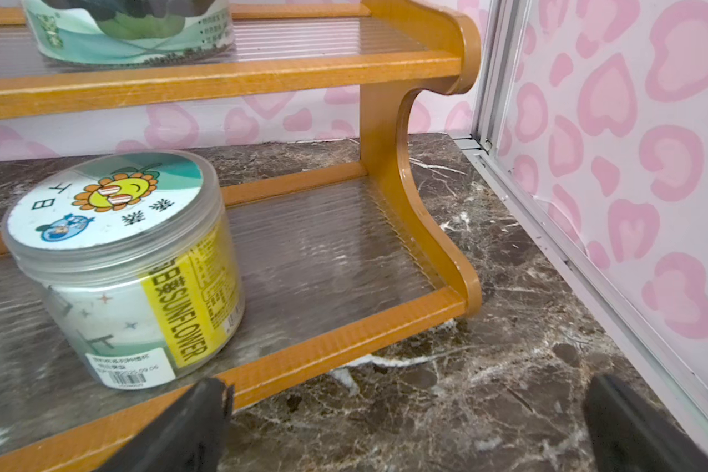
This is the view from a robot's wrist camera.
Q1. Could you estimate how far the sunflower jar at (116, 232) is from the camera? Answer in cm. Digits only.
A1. 15.6

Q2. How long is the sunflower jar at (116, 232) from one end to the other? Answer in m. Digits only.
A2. 0.115

